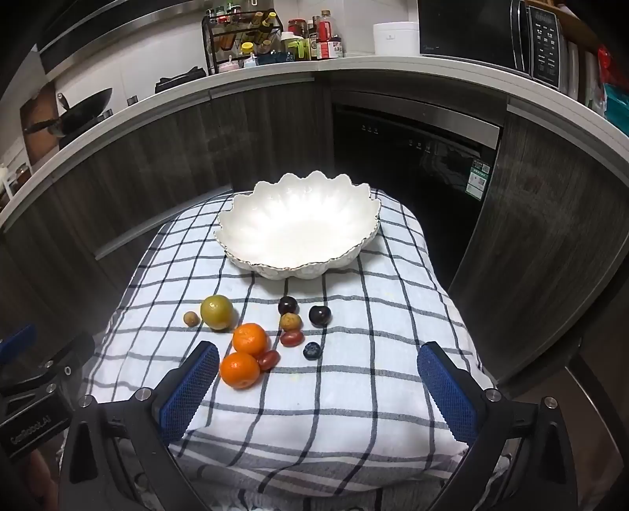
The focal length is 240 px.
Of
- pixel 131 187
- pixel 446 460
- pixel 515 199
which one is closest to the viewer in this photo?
pixel 446 460

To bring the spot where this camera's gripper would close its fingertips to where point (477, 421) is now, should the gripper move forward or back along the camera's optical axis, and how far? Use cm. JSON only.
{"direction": "back", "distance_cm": 7.7}

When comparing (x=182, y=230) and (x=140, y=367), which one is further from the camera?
(x=182, y=230)

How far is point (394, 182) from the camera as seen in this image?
0.66m

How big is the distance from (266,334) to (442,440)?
242 mm

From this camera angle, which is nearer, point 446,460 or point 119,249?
point 446,460

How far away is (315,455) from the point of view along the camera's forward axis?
197mm

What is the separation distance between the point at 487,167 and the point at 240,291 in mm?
526

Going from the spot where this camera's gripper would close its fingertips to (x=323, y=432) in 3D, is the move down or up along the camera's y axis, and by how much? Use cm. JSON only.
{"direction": "down", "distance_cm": 13.1}

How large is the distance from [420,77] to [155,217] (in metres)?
0.87

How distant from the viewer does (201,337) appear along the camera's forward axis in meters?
0.31

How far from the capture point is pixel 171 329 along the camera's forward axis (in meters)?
0.32

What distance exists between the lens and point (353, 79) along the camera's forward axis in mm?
556

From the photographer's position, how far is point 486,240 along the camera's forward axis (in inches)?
17.92

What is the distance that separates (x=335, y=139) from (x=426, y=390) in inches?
33.05

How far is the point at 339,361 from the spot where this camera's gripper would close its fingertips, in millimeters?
164

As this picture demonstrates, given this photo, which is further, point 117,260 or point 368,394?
point 117,260

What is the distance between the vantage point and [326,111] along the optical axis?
739mm

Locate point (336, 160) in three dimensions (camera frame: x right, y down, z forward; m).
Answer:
(0.069, -0.427, 0.863)

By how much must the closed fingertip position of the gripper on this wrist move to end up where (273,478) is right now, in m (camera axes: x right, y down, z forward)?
(-0.043, 0.153, 0.030)

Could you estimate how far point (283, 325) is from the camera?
30.3 centimetres

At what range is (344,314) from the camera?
322 mm

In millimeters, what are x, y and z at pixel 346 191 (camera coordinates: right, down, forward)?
(56, -159, 461)

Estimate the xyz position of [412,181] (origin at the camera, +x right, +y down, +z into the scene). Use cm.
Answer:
(25.7, -24.5, 59.1)

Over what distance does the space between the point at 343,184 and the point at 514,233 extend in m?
0.38

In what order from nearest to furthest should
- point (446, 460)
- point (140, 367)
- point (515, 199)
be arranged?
1. point (446, 460)
2. point (140, 367)
3. point (515, 199)

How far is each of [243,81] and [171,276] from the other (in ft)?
2.00
